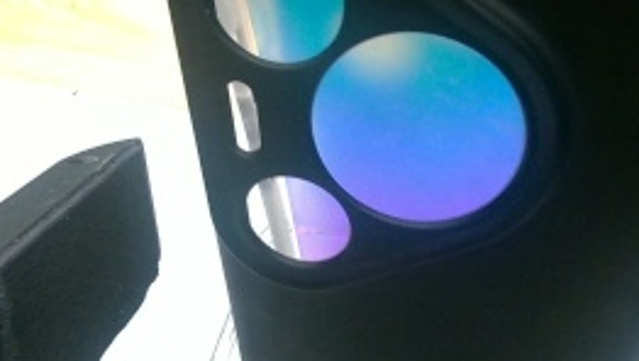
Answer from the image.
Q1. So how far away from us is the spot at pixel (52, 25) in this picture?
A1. 35.3 centimeters

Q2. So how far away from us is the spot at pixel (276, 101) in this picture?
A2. 6.7 centimeters

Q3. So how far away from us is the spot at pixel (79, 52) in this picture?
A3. 33.3 centimeters

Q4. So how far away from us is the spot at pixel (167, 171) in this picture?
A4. 24.4 centimeters

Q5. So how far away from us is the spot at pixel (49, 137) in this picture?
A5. 26.7 centimeters

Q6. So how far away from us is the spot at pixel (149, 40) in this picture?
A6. 33.3 centimeters

